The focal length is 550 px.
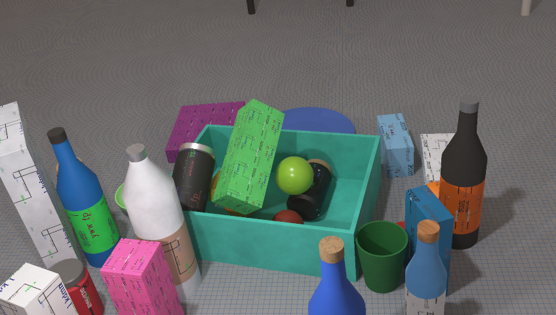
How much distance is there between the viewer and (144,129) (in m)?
1.535

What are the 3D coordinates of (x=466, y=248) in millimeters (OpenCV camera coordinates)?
(352, 170, 1037)

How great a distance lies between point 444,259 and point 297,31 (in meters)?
1.243

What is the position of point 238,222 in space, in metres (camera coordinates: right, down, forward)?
(-0.070, 0.118, 1.002)

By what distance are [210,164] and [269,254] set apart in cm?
20.8

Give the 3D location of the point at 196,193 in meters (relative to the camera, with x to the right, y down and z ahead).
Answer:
(-0.153, 0.067, 1.042)

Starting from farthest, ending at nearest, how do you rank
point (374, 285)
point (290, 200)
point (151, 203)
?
point (290, 200) → point (374, 285) → point (151, 203)

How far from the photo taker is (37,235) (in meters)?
0.998

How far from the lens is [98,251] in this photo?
3.562 ft

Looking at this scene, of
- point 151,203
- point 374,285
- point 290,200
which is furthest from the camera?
point 290,200

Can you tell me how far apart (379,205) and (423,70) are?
617 millimetres

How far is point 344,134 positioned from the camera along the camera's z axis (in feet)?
3.883

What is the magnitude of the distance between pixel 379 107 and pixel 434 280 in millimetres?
757

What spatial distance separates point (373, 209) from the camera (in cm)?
114.8

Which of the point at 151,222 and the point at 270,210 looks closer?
the point at 151,222

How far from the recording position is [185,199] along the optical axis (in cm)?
103.1

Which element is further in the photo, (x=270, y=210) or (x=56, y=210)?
(x=270, y=210)

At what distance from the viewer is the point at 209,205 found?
1.226 m

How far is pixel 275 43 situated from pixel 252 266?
103.2 centimetres

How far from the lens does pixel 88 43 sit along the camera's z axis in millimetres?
2106

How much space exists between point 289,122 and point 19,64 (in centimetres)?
114.1

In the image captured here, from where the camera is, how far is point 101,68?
190.4 centimetres

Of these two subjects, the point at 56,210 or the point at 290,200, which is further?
the point at 290,200
